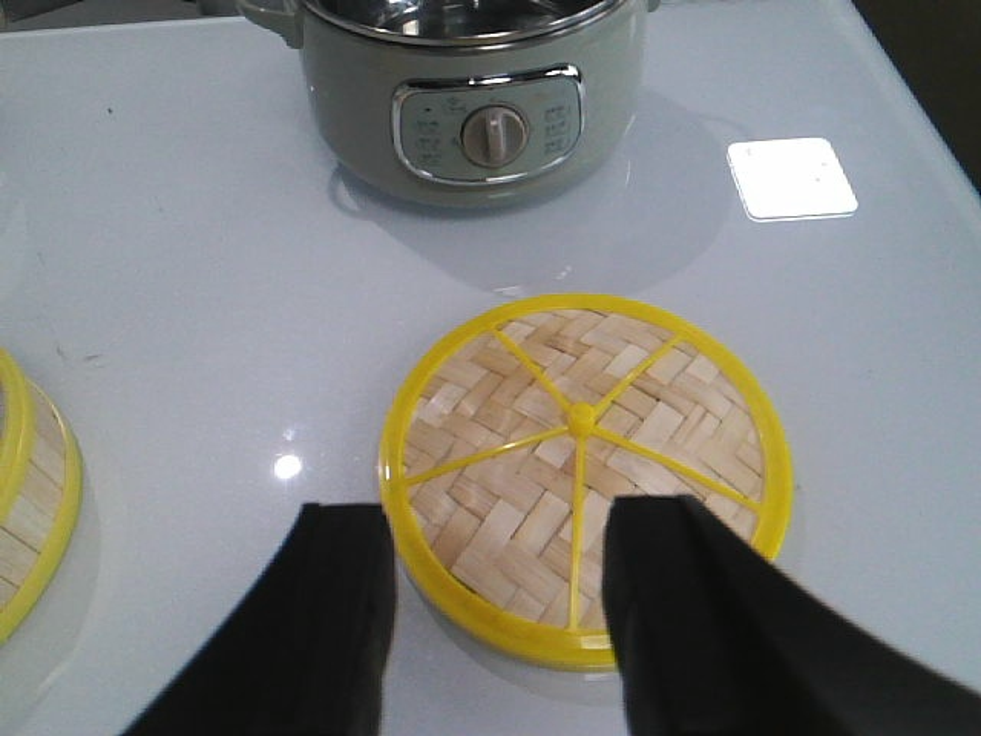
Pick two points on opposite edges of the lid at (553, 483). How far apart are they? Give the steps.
Physical span ≈ 22.1 cm
Edge pixels: (416, 578), (737, 358)
Span in the image = sqrt((737 - 416)^2 + (578 - 358)^2) = 389 px
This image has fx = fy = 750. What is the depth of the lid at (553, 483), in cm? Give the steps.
Depth = focal length * physical span / span in the image = 750 * 22.1 / 389 = 42.6 cm
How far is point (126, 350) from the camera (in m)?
0.489
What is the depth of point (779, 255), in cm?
52.0
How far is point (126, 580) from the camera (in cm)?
39.7
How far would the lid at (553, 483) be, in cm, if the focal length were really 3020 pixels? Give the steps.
Depth = focal length * physical span / span in the image = 3020 * 22.1 / 389 = 171.6 cm
